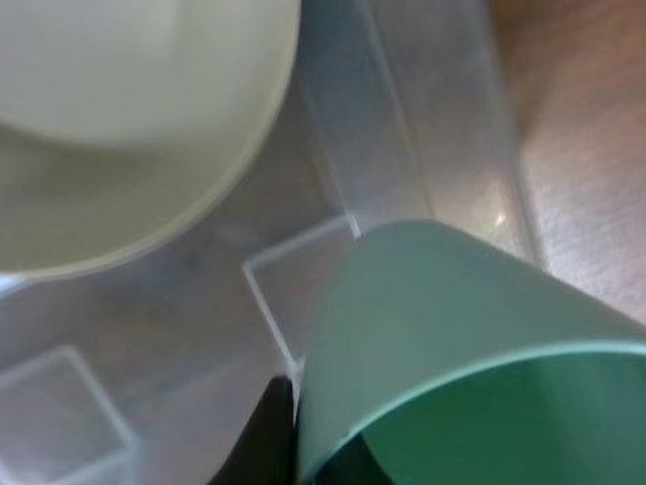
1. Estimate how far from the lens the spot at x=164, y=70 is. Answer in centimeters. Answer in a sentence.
The distance from the camera to the spot at x=164, y=70 is 19.6 centimetres.
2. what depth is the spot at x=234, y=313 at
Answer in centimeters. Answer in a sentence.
The spot at x=234, y=313 lies at roughly 24.7 centimetres from the camera.
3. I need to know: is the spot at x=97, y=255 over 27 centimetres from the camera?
No.
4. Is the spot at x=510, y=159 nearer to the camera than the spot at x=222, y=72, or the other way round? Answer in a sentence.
Between the spot at x=222, y=72 and the spot at x=510, y=159, the one more in the foreground is the spot at x=222, y=72.
